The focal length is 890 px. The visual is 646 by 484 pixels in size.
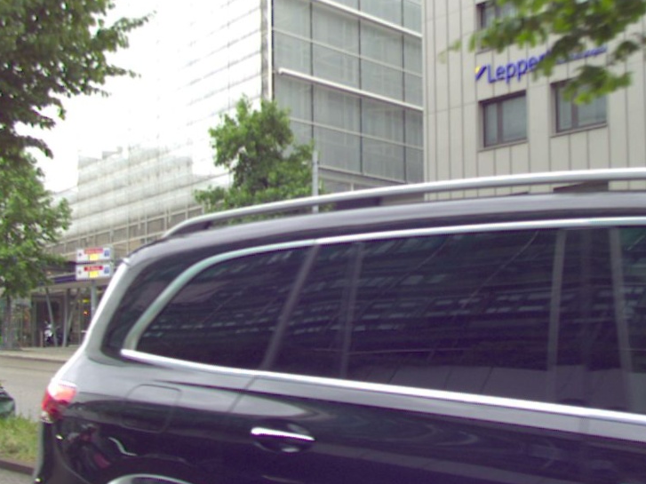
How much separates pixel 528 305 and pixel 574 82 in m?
3.51

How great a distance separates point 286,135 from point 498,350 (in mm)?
23075

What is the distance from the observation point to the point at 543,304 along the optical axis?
2.18 meters

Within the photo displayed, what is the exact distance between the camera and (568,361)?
81.2 inches

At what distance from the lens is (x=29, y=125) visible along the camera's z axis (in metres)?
10.6

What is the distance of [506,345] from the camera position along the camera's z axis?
236 centimetres

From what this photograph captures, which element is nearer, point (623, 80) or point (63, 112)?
point (623, 80)

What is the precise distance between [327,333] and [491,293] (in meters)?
0.62

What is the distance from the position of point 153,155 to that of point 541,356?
134 feet

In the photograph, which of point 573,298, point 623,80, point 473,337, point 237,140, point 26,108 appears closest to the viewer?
point 573,298

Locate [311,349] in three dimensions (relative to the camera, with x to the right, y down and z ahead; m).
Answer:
(-0.04, 0.31, 2.60)

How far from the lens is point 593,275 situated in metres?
2.20

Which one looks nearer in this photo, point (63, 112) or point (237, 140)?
point (63, 112)

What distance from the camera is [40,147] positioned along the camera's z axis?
10592 mm

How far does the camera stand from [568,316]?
2097 millimetres

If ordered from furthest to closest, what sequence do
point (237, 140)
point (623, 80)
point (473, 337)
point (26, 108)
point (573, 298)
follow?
point (237, 140)
point (26, 108)
point (623, 80)
point (473, 337)
point (573, 298)

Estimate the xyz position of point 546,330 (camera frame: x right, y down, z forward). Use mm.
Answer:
(539, 209, 2137)

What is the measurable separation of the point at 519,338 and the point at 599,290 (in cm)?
27

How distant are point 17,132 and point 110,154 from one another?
37.4 metres

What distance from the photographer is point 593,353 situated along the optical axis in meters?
2.09

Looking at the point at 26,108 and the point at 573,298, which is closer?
the point at 573,298

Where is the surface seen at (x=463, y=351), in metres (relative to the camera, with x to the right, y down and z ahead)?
(0.37, 0.28, 2.32)

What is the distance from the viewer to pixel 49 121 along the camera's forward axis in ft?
37.2
